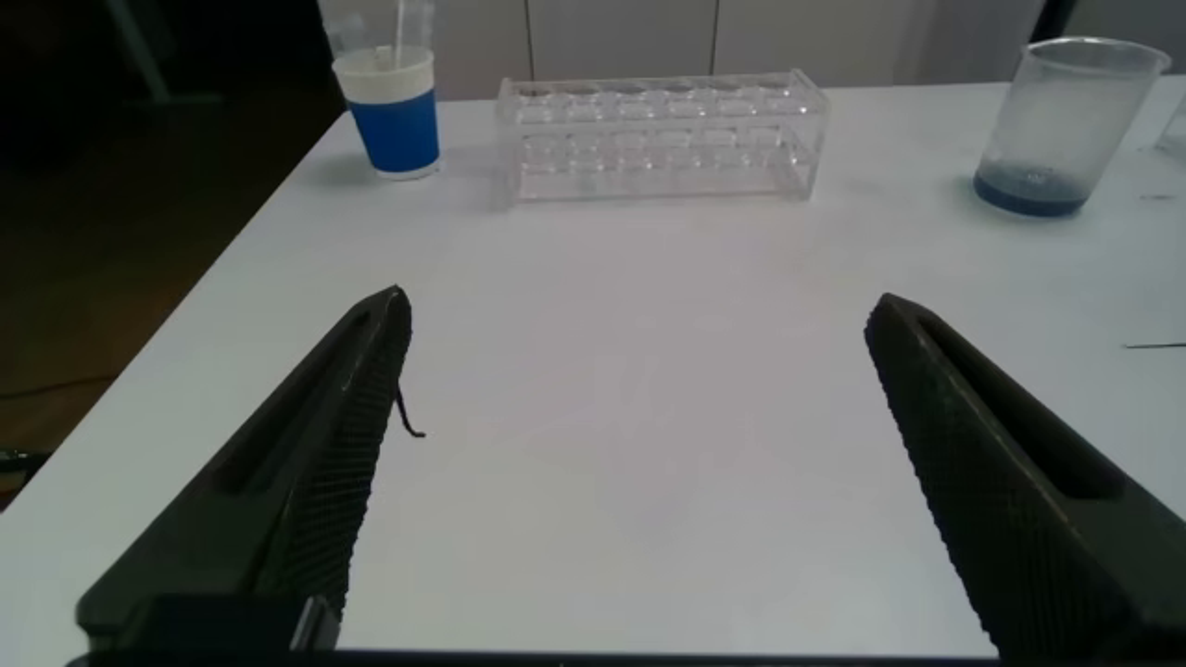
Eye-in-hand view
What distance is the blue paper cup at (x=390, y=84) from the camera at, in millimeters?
The blue paper cup at (x=390, y=84) sits about 449mm away.
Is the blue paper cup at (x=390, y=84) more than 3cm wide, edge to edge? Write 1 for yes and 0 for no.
1
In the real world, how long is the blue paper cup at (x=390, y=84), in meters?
It's about 0.100m long.
